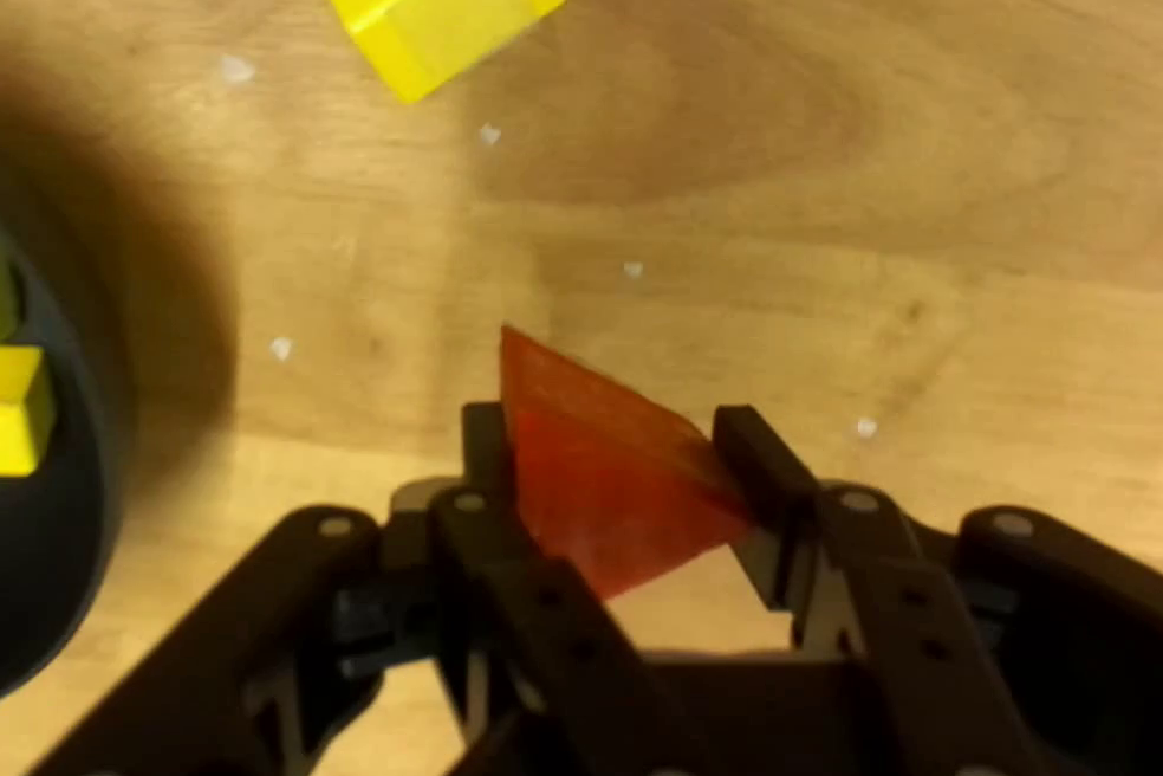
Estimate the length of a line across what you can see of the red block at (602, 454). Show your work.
True size ≈ 5.0 cm
Edge pixels: (543, 345), (667, 572)
Size in pixels = √((667 - 543)² + (572 - 345)²) = 259 px
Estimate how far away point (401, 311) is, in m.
0.241
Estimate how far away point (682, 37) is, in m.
0.208
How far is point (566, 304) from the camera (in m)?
0.238
